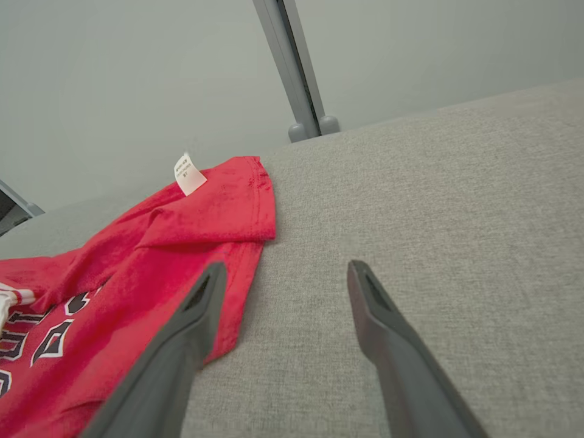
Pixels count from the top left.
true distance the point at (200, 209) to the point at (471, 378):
19.9 cm
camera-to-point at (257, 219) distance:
22.5 cm
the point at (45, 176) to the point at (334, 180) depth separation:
61.6 cm
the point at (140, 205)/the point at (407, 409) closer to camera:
the point at (407, 409)
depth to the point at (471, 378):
12.5 cm
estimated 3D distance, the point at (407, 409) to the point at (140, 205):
26.7 cm
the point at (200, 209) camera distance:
23.2 cm
